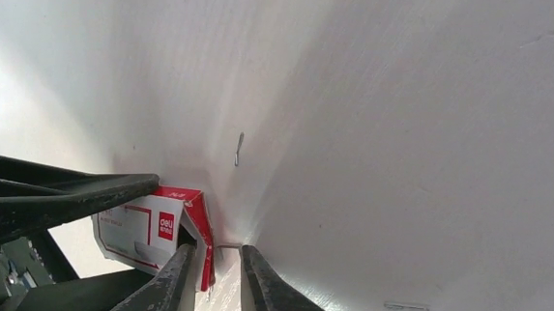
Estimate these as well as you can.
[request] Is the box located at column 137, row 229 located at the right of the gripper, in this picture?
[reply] no
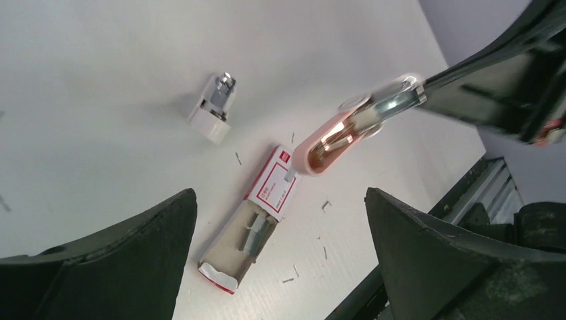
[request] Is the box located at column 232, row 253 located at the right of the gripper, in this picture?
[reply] no
